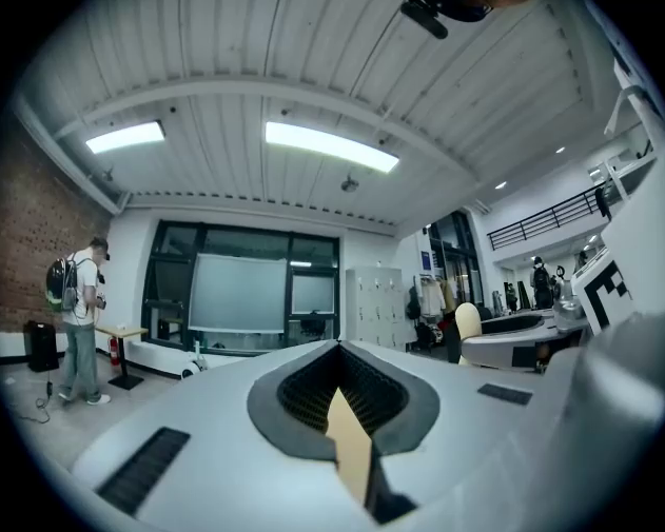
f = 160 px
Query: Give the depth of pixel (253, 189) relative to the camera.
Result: 2.078 m.
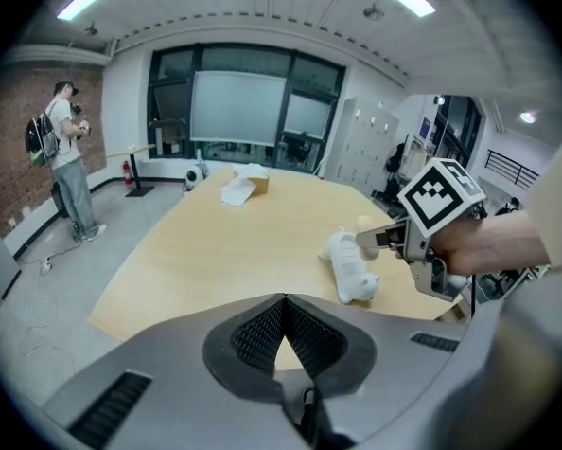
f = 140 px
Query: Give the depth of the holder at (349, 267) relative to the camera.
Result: 0.265 m.
